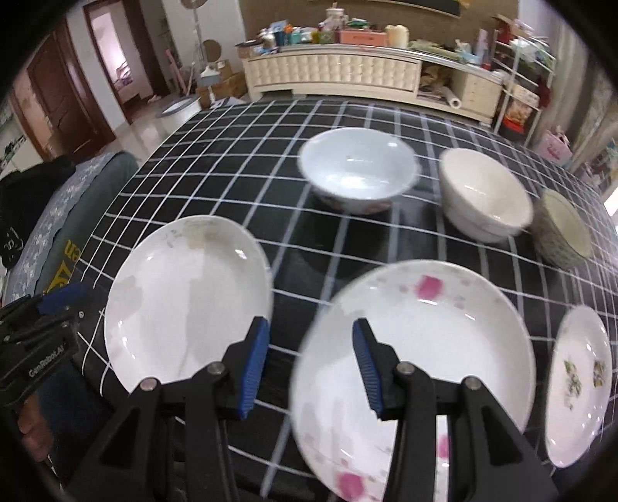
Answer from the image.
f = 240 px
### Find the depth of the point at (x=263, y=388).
~16cm

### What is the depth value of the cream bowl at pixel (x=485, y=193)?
~21cm

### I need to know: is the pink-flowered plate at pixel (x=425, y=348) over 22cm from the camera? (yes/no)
no

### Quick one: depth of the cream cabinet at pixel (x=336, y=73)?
~111cm

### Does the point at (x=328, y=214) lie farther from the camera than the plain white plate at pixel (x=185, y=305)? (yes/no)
yes

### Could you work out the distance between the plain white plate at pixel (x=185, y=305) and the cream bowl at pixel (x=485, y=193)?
~33cm

